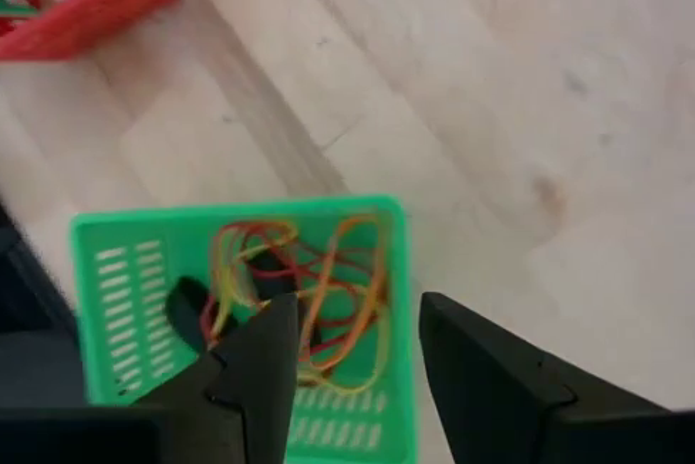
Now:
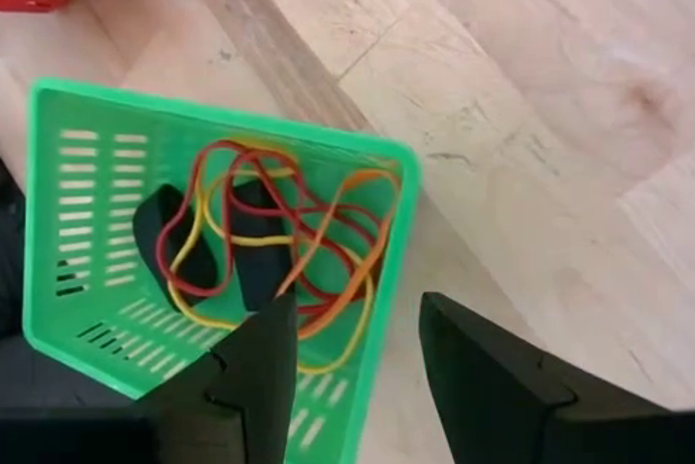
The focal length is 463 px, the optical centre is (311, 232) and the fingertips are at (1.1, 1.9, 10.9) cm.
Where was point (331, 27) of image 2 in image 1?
[320, 110]
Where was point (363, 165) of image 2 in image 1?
[350, 216]
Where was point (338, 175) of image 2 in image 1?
[332, 228]
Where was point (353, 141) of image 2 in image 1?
[340, 202]
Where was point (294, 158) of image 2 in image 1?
[293, 225]
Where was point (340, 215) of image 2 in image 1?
[339, 259]
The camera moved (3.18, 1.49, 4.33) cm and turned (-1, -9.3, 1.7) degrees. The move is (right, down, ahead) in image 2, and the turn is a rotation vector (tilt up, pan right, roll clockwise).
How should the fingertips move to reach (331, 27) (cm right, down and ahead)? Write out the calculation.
Match in image 1: (320, 110)
Lens distortion: small
Corrected for the turn = (320, 110) rotated by (1, 9.3, -1.7) degrees = (392, 98)
Parallax in y = 98 − 27 = 71 px
Pixels from centre = 98 − 232 = -134 px
Depth = (focal length × move down − pixels from centre × move ahead) ÷ parallax = (463 × 1.49 − (-134) × 4.33) ÷ 71 = (689.87 − (-580.22)) ÷ 71 = 1270.09 ÷ 71 = 17.9 cm
Right of the camera = (x − centre x) × depth ÷ focal length = (331 − 311) × 17.9 ÷ 463 = 0.8 cm
Down from the camera = (y − centre y) × depth ÷ focal length = (27 − 232) × 17.9 ÷ 463 = -7.9 cm
From the fingertips = (right, down, depth) − fingertips = (0.8, -7.9, 17.9) − (1.1, 1.9, 10.9) = (-0.3, -9.8, 7.0) cm
Between the fingers? no
